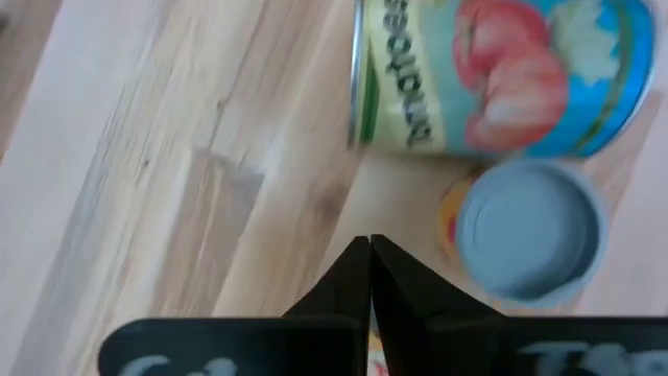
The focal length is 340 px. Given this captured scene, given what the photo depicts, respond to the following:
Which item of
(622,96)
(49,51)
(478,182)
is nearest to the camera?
(622,96)

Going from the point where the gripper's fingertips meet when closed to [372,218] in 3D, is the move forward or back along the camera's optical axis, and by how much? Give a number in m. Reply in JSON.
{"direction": "forward", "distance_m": 0.066}

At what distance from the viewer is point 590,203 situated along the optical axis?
145 millimetres

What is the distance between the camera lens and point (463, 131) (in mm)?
123

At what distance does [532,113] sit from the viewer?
11.7cm

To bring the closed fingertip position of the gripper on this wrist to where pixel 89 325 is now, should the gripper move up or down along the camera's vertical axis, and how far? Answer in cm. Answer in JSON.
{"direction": "down", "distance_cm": 5.2}

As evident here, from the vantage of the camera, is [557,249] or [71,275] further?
[71,275]

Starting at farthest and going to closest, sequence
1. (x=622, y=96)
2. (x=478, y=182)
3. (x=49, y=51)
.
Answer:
(x=49, y=51) > (x=478, y=182) > (x=622, y=96)

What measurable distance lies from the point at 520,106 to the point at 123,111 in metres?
0.185

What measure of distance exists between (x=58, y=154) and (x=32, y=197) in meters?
0.027

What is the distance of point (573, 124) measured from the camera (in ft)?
0.391

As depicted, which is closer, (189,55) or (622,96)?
(622,96)

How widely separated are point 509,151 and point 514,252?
0.047 meters

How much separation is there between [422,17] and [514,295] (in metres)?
0.119

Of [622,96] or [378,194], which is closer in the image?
[622,96]

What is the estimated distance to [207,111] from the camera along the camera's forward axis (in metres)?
0.175

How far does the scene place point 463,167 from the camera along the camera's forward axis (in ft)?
0.575

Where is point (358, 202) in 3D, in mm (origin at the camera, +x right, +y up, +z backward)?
(11, -5, -176)

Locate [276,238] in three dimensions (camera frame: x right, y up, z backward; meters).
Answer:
(-0.032, -0.024, -0.176)

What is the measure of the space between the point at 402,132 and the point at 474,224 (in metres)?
0.055

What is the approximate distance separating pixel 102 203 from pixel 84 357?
0.083 metres

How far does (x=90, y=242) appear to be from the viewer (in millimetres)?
176

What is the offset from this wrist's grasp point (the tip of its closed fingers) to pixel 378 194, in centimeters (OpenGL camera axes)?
(1.1, 1.7, -6.6)

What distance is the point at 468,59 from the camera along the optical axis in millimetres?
111

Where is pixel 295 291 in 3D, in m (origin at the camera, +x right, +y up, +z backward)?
(-0.022, -0.052, -0.176)

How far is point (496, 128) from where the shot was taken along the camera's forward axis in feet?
0.397

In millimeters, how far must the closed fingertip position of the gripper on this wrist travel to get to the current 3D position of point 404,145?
46
